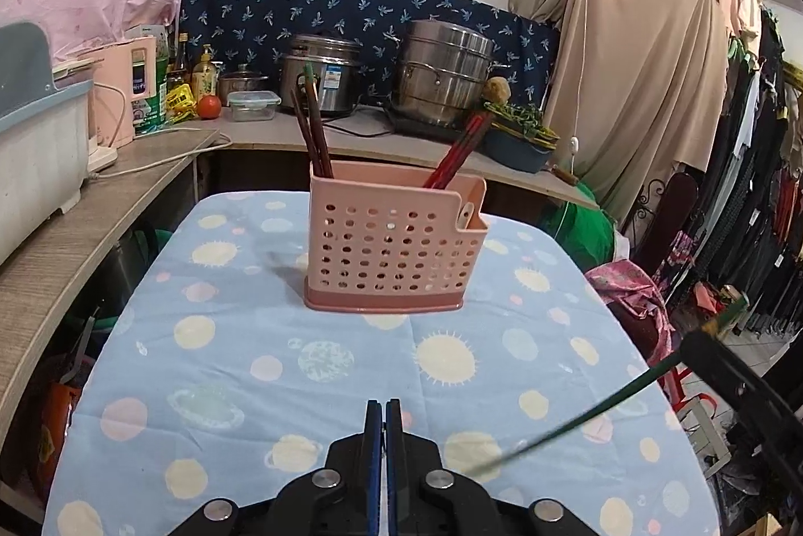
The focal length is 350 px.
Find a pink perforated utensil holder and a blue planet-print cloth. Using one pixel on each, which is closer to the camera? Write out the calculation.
Pink perforated utensil holder: pixel (390, 247), depth ~ 33.5 cm
Blue planet-print cloth: pixel (219, 386), depth ~ 28.0 cm
Compare the depths: 28.0 < 33.5
Closer to the camera: blue planet-print cloth
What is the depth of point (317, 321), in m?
0.360
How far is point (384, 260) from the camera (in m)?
0.345
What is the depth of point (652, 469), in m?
0.274
